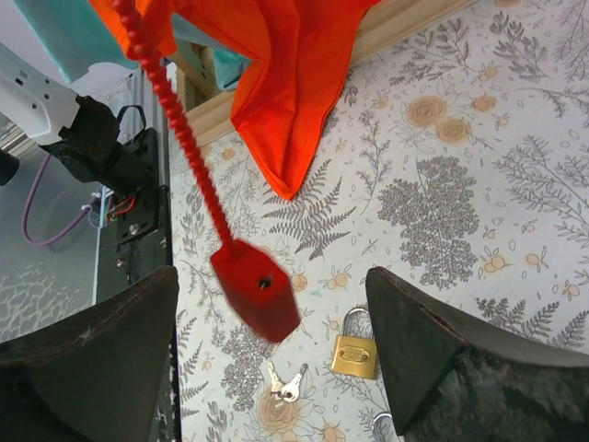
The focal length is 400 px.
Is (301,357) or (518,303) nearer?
(518,303)

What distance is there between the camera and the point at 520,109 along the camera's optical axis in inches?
14.89

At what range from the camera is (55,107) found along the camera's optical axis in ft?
1.437

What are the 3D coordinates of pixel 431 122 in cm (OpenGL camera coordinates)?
(13.9, 10.1, -41.5)

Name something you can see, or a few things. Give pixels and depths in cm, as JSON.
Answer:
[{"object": "keys", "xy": [291, 391], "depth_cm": 35.2}]

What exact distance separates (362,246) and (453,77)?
20.7 cm

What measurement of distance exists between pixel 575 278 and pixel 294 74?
35.0 cm

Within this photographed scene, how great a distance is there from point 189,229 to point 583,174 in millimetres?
407

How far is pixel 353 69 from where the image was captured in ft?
1.630

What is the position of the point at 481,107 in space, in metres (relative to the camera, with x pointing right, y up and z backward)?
(0.182, 0.111, -0.396)

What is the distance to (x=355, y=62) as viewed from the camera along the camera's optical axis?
50.0 cm

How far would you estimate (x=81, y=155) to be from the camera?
1.560 ft

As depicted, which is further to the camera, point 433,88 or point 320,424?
point 433,88

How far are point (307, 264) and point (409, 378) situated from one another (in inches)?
11.79

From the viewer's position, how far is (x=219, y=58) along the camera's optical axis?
1.799 ft

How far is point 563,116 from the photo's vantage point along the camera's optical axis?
0.357 metres

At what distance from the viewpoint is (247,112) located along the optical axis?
0.489 m

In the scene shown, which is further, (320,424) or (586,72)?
(586,72)
